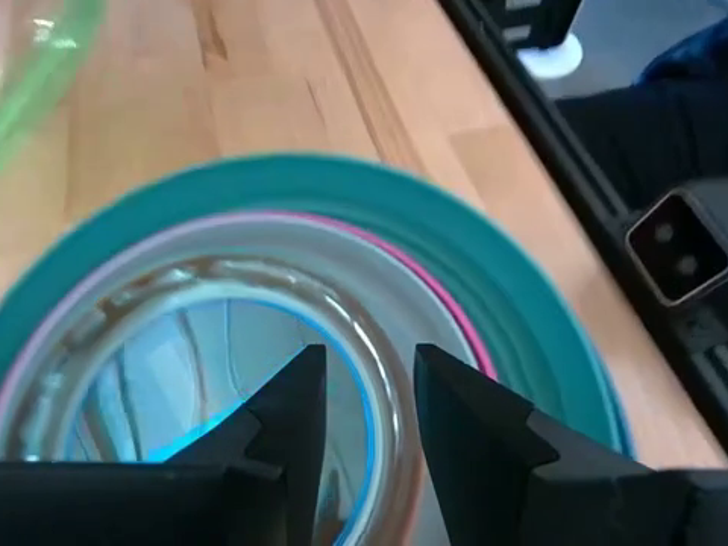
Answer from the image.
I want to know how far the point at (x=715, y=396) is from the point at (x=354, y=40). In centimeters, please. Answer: 31.2cm
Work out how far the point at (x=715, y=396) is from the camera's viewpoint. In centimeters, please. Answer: 23.5cm
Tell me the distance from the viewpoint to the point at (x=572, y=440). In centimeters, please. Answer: 6.7cm
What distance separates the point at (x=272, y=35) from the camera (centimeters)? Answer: 36.3cm
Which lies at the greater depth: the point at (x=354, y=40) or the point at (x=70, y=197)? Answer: the point at (x=354, y=40)
